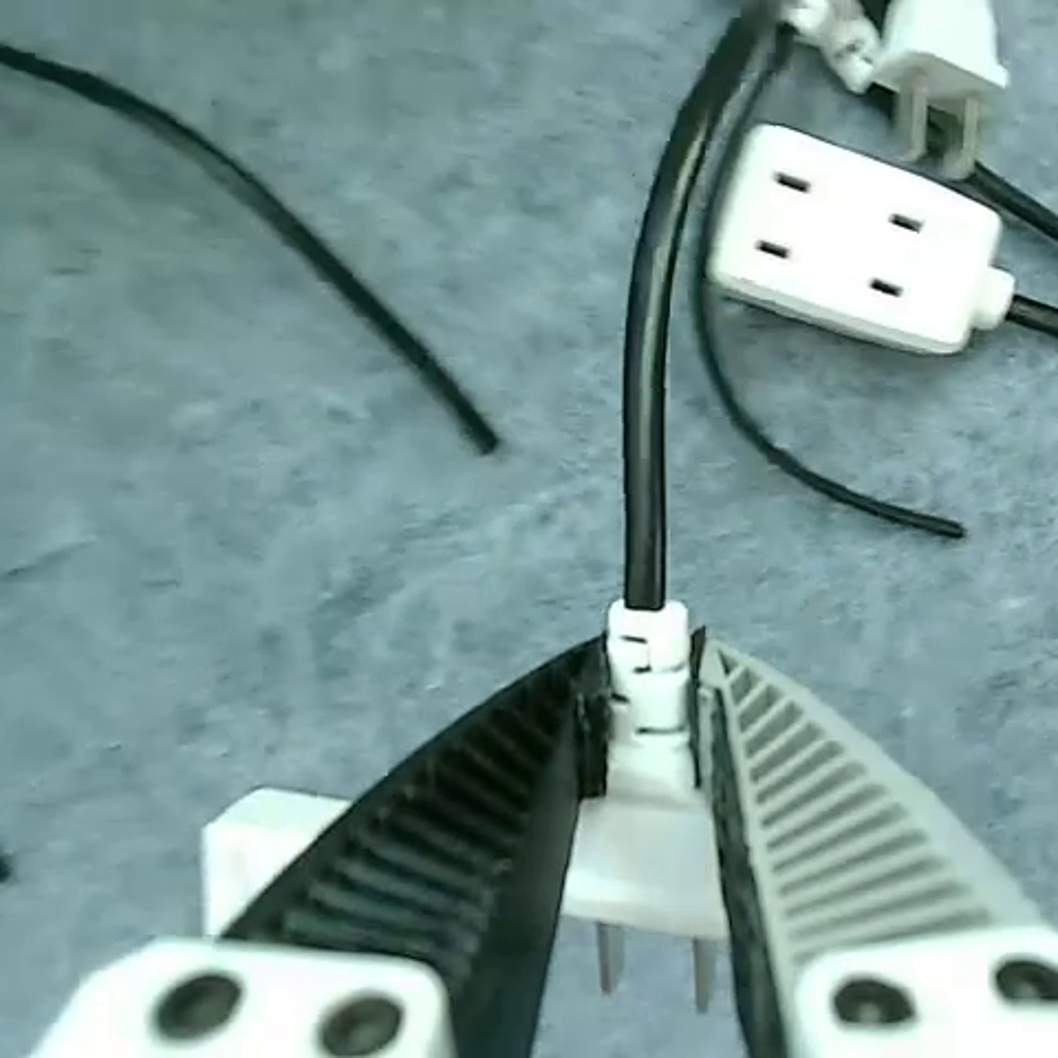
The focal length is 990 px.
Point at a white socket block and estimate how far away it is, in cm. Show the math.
Position in the image: (858, 239)
Endpoints: (725, 200), (1010, 299)
Size in the image = √((1010 − 725)² + (299 − 200)²) = 302 px
True size ≈ 5.8 cm
Depth = focal length × true size / size in the image = 990 × 5.8 / 302 = 19.0 cm
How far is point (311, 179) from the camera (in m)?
0.197
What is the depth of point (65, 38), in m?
0.191
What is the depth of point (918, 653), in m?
0.218
